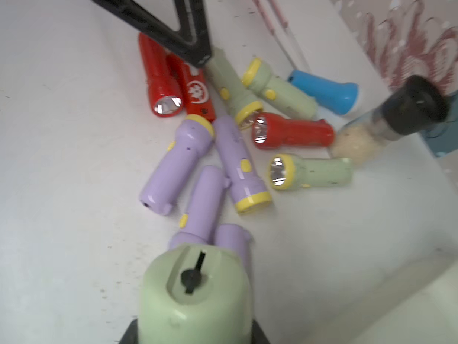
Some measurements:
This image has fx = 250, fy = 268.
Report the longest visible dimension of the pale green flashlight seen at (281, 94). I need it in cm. 12.2 centimetres.
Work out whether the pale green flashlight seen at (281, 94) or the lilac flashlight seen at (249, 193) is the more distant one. The pale green flashlight.
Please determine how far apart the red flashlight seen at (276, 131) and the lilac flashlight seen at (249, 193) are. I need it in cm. 10.0 centimetres.
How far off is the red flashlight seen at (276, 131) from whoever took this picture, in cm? 34.0 centimetres.
